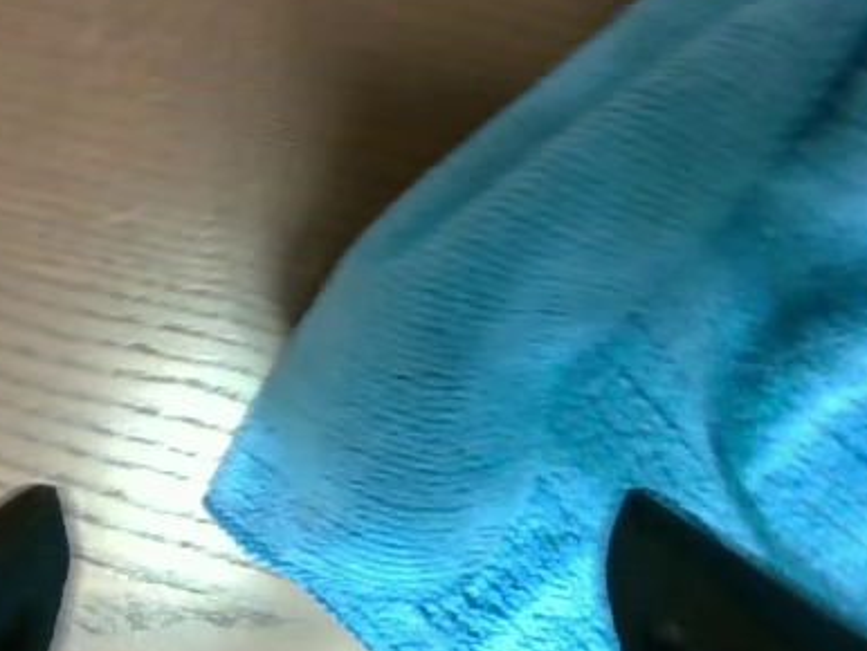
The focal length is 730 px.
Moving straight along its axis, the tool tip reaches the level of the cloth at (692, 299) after four centimetres.
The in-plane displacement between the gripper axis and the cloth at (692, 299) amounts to six centimetres right and one centimetre up.
